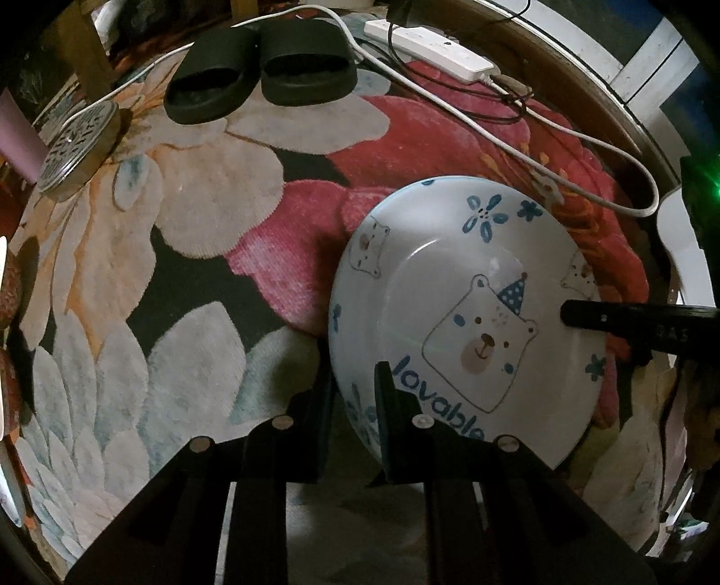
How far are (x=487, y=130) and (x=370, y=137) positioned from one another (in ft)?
0.45

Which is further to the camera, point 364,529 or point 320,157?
point 320,157

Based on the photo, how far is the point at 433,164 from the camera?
207 millimetres

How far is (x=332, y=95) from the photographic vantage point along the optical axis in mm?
208

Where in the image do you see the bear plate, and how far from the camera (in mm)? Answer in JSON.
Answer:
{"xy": [464, 315], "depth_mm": 150}

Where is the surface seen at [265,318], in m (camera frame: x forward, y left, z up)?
(0.161, 0.057, -0.011)

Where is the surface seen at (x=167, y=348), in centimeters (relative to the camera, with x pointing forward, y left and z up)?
(14.7, 12.4, -3.1)

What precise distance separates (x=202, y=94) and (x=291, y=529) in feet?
1.21

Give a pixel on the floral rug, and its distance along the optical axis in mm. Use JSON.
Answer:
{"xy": [203, 234], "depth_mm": 168}

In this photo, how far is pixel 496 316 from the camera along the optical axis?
154mm

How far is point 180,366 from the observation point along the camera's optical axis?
146mm

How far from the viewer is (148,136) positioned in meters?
0.18

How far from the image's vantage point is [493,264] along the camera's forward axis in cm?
15.9

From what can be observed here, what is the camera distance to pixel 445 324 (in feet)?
0.48

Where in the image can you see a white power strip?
(428, 50)

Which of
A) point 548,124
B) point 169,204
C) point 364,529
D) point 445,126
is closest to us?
point 364,529

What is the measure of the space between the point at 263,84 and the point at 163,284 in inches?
8.03

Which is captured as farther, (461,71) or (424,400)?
(461,71)

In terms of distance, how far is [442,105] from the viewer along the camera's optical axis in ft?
0.73

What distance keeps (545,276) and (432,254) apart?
0.284ft

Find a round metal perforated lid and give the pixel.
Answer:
(77, 144)
